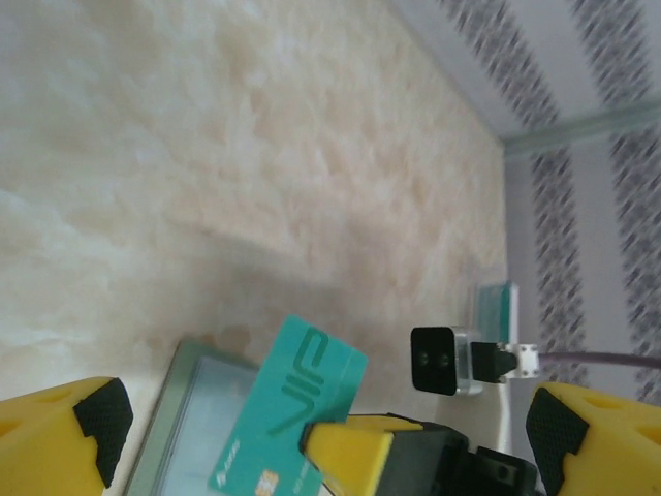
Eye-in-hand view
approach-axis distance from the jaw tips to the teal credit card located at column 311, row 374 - 0.09 m
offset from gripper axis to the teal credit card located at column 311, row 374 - 0.01 m to the left, then 0.07 m down
